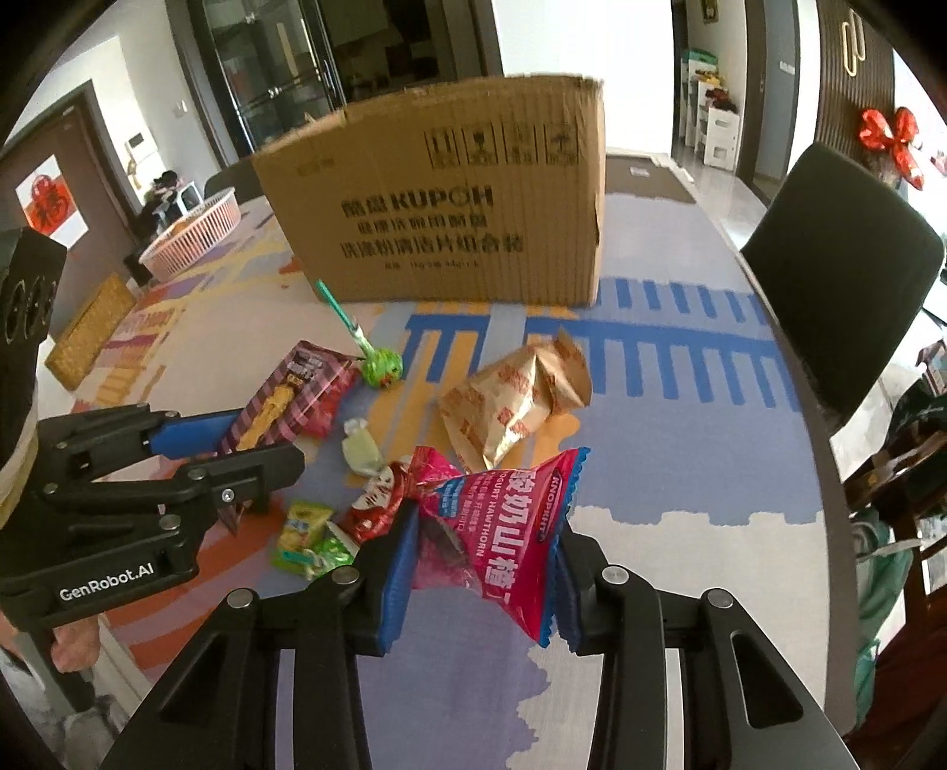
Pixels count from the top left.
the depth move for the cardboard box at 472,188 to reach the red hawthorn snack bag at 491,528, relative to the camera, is closer
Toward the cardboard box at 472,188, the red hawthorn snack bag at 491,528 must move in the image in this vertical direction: up.
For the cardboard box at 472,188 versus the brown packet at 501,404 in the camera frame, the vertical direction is up.
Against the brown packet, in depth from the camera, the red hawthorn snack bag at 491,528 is closer.
